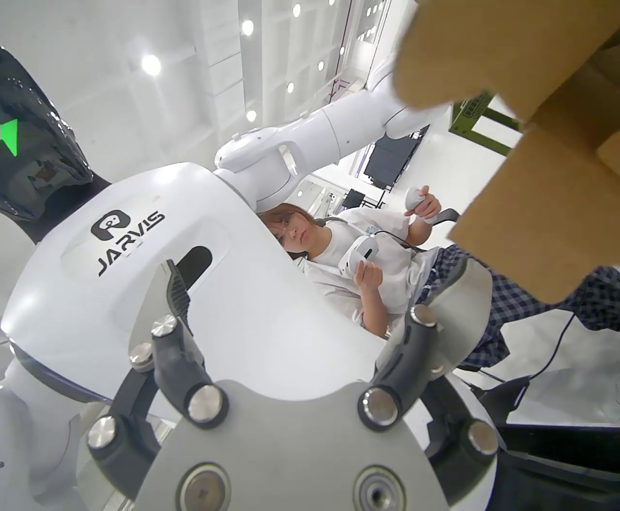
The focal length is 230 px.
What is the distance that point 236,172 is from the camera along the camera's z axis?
0.373m

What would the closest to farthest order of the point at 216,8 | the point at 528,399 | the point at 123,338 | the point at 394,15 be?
the point at 123,338, the point at 528,399, the point at 216,8, the point at 394,15

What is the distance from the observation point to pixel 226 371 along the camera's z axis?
22.1cm

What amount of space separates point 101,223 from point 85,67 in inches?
159.38

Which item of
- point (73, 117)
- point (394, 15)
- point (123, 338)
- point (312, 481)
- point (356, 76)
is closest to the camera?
point (312, 481)

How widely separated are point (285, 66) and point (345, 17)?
2.073m

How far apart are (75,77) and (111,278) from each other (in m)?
4.087

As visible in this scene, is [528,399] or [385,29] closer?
[528,399]

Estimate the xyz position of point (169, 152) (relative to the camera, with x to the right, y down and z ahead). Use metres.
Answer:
(-2.391, -1.695, 3.937)

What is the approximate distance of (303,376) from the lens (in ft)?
0.812

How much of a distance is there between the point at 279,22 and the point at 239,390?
5776 millimetres

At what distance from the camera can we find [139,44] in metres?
2.778

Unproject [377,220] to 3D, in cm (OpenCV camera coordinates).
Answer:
(24.0, -9.5, 76.9)

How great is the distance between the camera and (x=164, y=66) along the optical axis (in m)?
3.168

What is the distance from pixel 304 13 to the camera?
13.753ft

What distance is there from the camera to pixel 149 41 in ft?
9.315

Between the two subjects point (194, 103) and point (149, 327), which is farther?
point (194, 103)

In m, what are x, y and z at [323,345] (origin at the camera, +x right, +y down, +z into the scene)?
(0.020, 0.110, 0.262)

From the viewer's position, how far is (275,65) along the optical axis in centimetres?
452.0

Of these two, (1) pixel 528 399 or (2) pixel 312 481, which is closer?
(2) pixel 312 481

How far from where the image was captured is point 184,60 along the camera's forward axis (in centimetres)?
332.8

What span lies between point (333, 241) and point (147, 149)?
4.237m

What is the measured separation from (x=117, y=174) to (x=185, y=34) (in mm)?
2354
